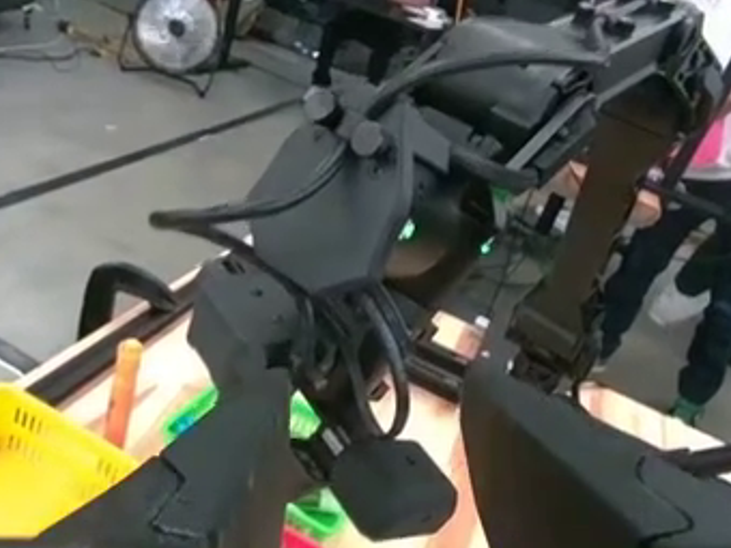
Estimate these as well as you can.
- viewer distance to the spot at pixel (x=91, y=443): 47.8 centimetres.
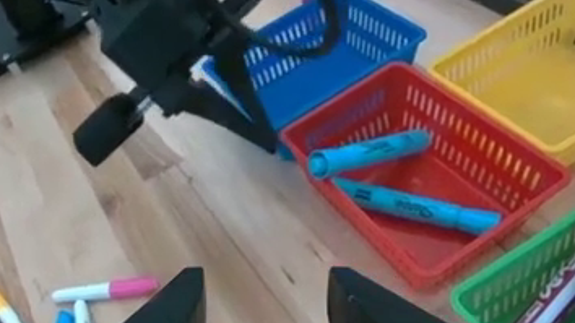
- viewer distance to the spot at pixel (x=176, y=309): 8.1 centimetres.
